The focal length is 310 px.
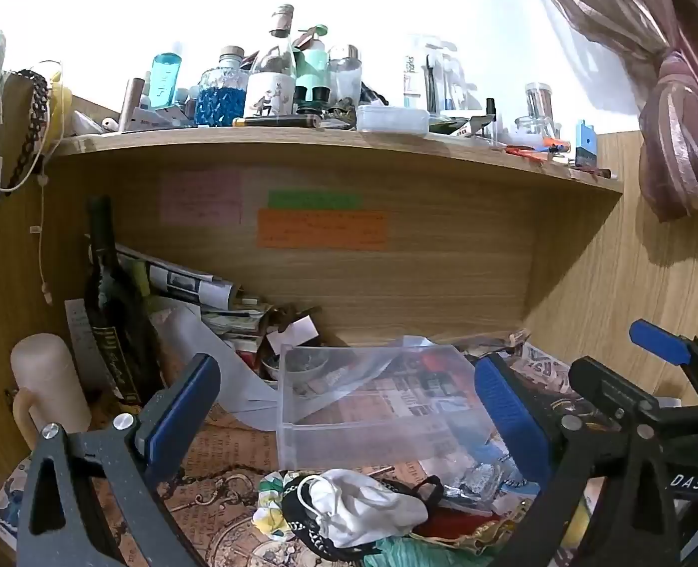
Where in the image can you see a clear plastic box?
[372, 406]

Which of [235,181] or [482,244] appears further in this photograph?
[482,244]

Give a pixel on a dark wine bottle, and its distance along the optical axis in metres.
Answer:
(110,305), 0.242 metres

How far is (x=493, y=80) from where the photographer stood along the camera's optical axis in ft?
1.499

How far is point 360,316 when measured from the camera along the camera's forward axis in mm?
529

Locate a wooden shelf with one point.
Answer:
(327, 140)

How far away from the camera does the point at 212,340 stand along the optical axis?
361mm

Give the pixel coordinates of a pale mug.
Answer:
[48, 390]

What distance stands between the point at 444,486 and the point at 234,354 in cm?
30.2

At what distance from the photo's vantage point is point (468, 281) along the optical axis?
1.773 feet

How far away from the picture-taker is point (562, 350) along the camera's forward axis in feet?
1.465

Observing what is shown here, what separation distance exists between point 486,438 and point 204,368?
1.164ft

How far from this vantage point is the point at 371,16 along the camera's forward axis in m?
0.398

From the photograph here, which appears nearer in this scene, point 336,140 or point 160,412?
point 160,412

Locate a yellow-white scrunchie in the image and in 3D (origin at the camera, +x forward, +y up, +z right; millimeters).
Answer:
[270,501], at (222, -201, -70)

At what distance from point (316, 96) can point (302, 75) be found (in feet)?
0.241

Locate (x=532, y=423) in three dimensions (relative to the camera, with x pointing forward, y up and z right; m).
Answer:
(0.066, -0.039, 0.050)

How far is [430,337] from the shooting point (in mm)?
560

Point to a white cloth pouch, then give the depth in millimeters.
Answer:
(367, 503), 198 millimeters

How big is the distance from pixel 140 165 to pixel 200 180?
0.355 ft

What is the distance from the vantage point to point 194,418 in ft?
0.259

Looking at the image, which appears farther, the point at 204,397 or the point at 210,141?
the point at 210,141

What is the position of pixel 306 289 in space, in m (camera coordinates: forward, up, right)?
(0.503, -0.010, -0.070)
